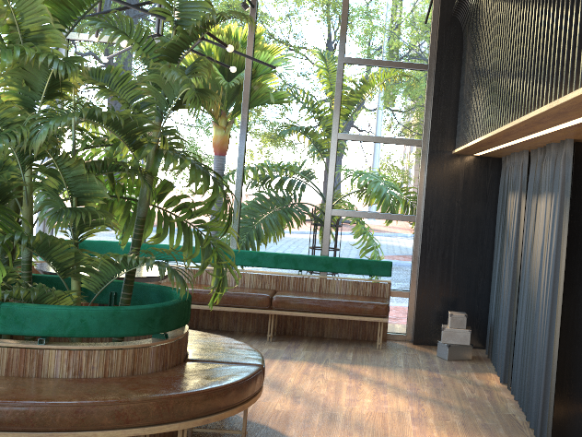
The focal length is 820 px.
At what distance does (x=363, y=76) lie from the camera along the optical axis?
871cm

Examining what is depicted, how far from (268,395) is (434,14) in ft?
14.8

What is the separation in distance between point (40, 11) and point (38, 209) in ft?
4.30

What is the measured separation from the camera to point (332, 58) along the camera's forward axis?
28.7 ft

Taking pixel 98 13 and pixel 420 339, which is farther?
pixel 420 339

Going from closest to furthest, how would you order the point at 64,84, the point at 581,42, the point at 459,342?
1. the point at 581,42
2. the point at 64,84
3. the point at 459,342

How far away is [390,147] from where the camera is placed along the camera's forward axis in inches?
343

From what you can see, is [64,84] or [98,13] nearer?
[64,84]

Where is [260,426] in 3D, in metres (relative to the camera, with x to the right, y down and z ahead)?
(-0.19, 1.35, 5.49)

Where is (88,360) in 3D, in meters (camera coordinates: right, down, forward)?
(-1.07, 0.76, 4.68)

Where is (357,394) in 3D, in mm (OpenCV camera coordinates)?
(523, 1362, 6410)

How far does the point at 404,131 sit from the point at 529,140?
3.18 metres

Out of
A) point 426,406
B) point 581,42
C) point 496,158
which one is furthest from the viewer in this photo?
point 496,158

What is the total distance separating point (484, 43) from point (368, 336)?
3.51m

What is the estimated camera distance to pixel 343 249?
880cm

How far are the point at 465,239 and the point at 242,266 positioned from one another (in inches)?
94.0

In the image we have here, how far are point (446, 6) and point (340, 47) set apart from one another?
120cm

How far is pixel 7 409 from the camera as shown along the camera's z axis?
4.16 meters

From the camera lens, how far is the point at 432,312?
8496 mm

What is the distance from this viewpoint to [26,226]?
535 cm

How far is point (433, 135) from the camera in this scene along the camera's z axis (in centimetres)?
843

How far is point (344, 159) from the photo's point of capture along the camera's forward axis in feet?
28.8

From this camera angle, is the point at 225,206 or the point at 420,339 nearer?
the point at 225,206
